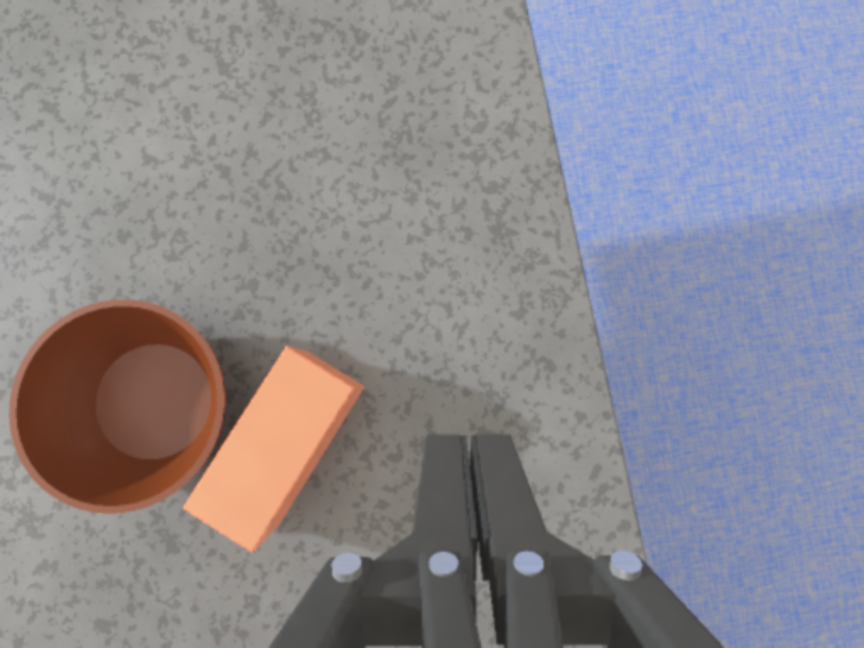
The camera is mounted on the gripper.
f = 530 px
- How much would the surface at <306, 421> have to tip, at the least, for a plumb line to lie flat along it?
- 90°
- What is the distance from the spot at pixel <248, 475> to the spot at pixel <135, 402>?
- 8.8 cm
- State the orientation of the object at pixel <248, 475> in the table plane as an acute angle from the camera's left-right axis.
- 59°
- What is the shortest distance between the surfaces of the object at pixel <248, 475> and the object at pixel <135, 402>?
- 0.4 cm
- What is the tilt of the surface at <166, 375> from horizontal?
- 0°
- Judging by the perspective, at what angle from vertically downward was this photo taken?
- 6°
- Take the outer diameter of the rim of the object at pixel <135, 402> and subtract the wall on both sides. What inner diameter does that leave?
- 9.0 cm
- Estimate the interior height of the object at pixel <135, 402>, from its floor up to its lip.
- 3.3 cm
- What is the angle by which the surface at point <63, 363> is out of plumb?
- 26°
